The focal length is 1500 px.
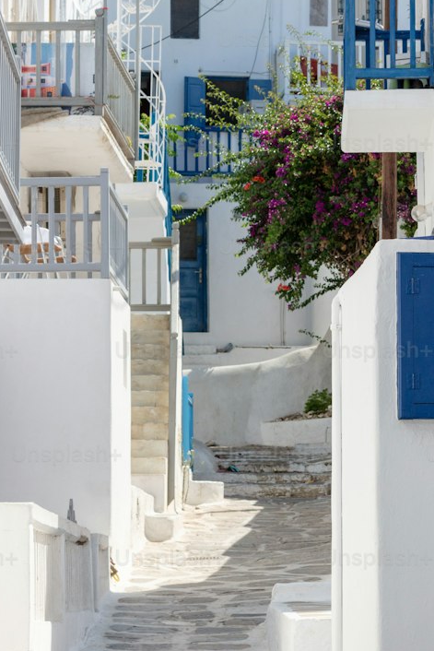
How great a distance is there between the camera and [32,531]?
368 inches

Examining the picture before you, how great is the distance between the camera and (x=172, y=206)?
95.3 ft

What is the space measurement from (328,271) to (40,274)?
1163 cm

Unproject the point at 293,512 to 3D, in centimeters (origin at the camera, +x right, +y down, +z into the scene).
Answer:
(100, 243, 1967)

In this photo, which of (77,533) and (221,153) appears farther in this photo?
(221,153)

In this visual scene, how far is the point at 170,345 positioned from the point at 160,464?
170 centimetres

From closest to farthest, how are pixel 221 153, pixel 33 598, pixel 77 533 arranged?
pixel 33 598 → pixel 77 533 → pixel 221 153

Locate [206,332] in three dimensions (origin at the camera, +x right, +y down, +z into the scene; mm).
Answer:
(-200, 134, 29594)

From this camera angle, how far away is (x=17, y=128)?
33.6 ft

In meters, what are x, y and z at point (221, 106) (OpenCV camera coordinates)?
(0.09, -4.23, 28.89)

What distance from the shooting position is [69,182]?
14.6m

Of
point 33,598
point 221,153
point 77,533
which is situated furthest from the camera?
point 221,153

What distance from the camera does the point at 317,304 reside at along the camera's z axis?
94.4 feet

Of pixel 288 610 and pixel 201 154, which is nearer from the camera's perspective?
pixel 288 610

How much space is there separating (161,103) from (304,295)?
5953mm

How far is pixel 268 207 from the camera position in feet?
60.3

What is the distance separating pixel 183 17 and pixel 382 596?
2582cm

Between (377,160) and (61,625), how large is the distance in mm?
8844

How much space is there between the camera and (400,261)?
6.87 meters

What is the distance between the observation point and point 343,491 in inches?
316

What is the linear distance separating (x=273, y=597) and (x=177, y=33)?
68.4 feet

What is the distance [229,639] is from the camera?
39.8ft
